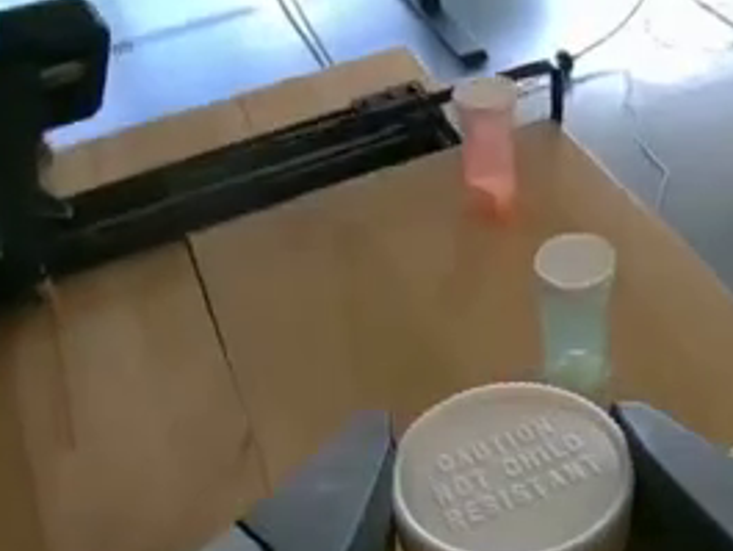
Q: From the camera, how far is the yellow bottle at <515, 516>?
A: It's roughly 8.8 cm from the lens.
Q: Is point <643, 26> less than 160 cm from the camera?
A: no
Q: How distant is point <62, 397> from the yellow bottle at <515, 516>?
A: Roughly 54.0 cm.
